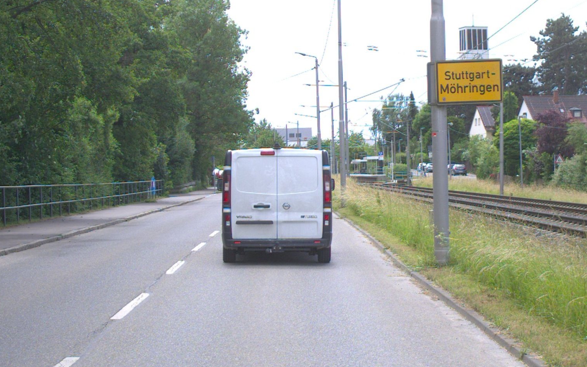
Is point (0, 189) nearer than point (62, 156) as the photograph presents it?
Yes

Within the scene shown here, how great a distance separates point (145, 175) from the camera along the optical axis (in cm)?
7431

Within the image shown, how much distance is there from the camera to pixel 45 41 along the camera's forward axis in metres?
38.1

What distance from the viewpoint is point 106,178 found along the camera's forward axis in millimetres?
56666

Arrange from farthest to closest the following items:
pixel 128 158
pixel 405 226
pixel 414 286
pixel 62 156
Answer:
pixel 128 158
pixel 62 156
pixel 405 226
pixel 414 286

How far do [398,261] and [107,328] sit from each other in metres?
11.2

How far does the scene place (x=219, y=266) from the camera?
21789 millimetres

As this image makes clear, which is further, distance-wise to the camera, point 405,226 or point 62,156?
point 62,156

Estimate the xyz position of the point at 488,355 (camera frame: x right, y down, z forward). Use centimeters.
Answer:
(162, 143, 1112)

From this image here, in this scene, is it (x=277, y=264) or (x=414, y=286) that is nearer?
(x=414, y=286)

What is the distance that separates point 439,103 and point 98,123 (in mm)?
35293

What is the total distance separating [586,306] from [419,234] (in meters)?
16.2

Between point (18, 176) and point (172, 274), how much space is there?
831 inches

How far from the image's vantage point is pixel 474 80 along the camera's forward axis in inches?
781

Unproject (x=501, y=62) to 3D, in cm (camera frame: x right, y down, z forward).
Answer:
(309, -178, 1983)

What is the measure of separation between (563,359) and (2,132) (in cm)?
3112

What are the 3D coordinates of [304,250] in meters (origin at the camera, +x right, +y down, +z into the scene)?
(0.17, 1.07, 21.33)

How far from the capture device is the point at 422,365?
1065cm

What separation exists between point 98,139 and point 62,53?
746 inches

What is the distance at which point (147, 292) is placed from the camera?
56.7 feet

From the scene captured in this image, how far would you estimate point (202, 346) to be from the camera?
11.9m

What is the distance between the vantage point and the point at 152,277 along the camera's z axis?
63.2 feet

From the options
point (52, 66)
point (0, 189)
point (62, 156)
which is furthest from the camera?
point (62, 156)
